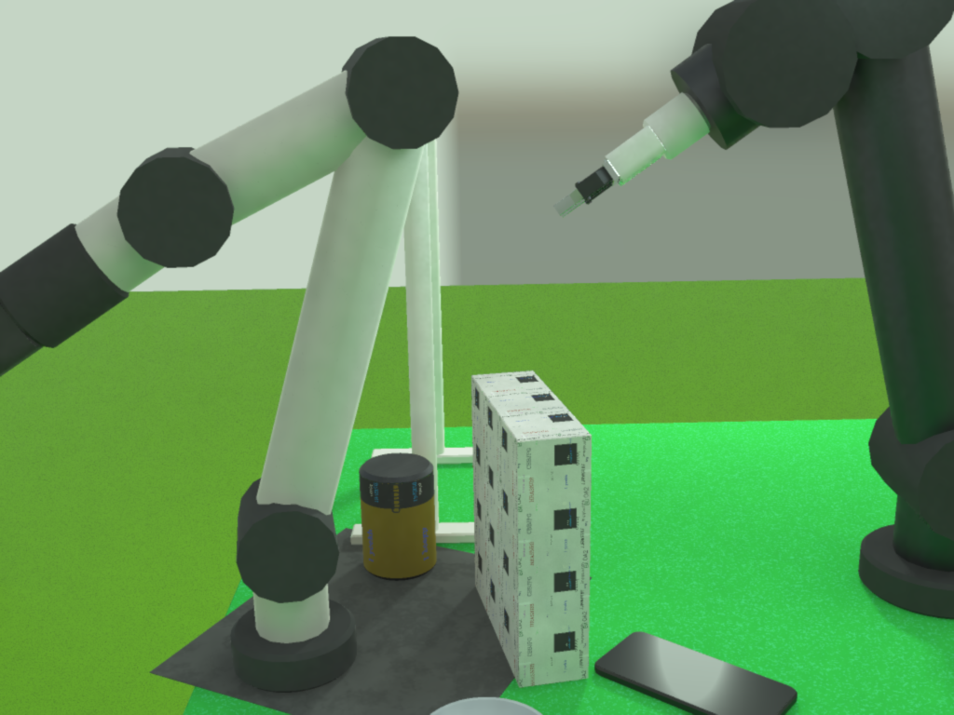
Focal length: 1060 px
At what distance from the camera does the box at (x=532, y=525) appear? -> 0.834 metres.
If I'm looking through this camera, how far away is the phone at (x=692, y=679)? -> 0.867 metres.
Quick one: depth of the spot at pixel (x=299, y=629)? -> 0.878 metres.
Which is the more distant of the can at (x=398, y=516) and the spot at pixel (x=192, y=463)? -> The spot at pixel (x=192, y=463).
In this picture, how far from the camera is the spot at pixel (x=156, y=250)? -> 0.763 metres.
In this image, is the spot at pixel (x=421, y=476) over 0.7 metres away from the camera? -> Yes.
depth of the spot at pixel (x=824, y=600) -> 1.003 metres.
Could you estimate how far the spot at pixel (x=949, y=416) is from the camera? -> 0.937 metres.
